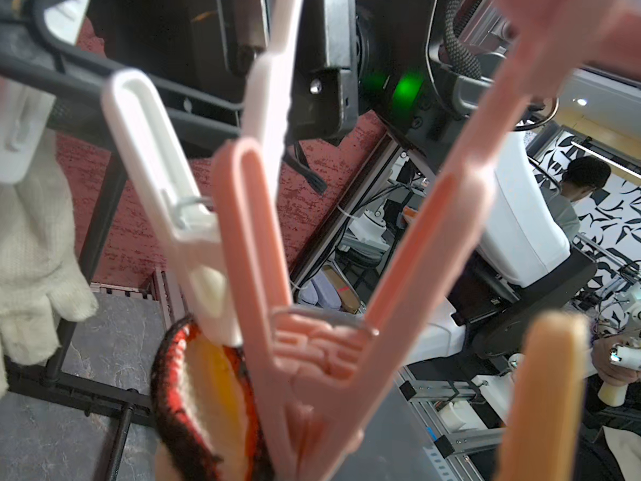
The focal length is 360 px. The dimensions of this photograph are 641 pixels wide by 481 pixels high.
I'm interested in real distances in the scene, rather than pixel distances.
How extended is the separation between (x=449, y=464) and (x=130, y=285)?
66.3 centimetres

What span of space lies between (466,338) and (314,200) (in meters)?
0.38

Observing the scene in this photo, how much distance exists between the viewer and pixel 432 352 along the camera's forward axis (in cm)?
37.1

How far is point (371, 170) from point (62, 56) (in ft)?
2.10

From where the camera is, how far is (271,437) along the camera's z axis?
7.0cm

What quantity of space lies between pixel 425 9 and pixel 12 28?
0.604 ft

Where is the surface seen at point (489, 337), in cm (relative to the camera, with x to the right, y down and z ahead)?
(15.2, 8.6, 37.2)

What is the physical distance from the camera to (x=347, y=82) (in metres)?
0.12

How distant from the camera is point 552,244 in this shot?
0.35m

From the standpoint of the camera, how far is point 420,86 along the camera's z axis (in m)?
0.21

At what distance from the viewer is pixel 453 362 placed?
392 mm

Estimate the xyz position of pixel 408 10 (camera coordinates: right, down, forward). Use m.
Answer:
(0.041, -0.106, 0.197)

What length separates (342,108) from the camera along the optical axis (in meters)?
0.12

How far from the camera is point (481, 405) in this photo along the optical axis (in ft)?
3.10

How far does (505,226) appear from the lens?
0.31 metres

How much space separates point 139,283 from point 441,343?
0.50 meters

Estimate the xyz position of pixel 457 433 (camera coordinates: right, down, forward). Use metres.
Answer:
(0.263, 0.361, 0.773)

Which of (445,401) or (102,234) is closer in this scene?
(102,234)

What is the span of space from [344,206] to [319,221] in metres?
0.06
